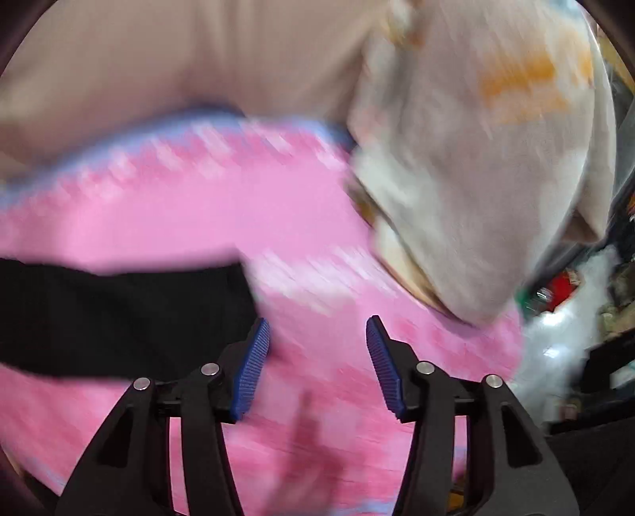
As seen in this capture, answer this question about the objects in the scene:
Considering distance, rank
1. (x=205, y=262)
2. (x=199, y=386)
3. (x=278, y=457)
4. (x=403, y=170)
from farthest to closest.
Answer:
(x=403, y=170), (x=205, y=262), (x=278, y=457), (x=199, y=386)

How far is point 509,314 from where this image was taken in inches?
11.68

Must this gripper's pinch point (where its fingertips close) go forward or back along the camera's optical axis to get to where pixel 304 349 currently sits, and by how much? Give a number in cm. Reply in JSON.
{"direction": "forward", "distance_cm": 7.8}

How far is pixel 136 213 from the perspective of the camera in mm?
255

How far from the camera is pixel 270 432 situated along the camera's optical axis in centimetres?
16.1

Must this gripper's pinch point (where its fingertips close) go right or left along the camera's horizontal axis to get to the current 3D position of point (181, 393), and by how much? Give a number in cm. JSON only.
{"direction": "left", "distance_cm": 4.8}

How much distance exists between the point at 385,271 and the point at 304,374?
0.469 ft

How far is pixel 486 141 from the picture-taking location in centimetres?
17.2

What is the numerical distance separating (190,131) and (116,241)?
9.50 inches

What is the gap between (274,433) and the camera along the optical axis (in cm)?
16.2

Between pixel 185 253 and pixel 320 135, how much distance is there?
0.969ft

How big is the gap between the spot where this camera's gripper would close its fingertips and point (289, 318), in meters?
0.096

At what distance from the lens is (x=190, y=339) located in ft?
0.608

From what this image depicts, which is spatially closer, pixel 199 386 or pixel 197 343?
pixel 199 386

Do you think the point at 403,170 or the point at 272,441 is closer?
the point at 272,441

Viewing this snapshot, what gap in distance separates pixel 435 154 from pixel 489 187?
0.076m

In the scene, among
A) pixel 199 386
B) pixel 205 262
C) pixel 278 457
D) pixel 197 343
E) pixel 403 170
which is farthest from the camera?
pixel 403 170

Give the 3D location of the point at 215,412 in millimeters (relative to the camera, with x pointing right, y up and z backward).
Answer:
(-31, -48, -60)

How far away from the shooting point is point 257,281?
23.4 centimetres

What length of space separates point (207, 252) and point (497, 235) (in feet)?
0.967

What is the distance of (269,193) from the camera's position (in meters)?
0.301

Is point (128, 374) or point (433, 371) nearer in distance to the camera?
point (433, 371)

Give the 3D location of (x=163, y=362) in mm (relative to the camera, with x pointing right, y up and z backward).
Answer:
(-135, -91, -170)

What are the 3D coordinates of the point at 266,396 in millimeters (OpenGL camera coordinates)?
(-42, -116, -180)

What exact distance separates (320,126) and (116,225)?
0.371 meters

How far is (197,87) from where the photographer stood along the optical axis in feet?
1.062

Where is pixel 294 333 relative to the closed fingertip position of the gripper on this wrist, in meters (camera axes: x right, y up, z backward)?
(-0.022, -0.031, -0.084)
